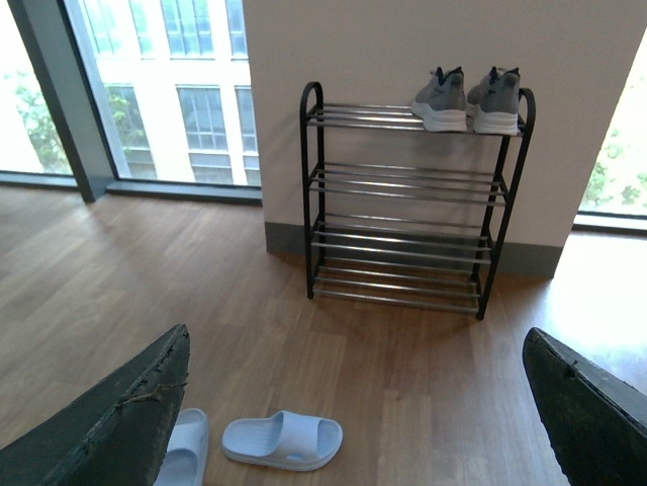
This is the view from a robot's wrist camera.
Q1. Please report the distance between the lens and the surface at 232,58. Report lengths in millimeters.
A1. approximately 1522 millimeters

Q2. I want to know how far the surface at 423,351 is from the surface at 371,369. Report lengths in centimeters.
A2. approximately 13.4 centimeters

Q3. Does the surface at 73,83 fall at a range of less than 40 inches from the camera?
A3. no

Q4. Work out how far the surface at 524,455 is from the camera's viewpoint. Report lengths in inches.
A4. approximately 29.0 inches

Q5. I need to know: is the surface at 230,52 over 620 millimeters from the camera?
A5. yes

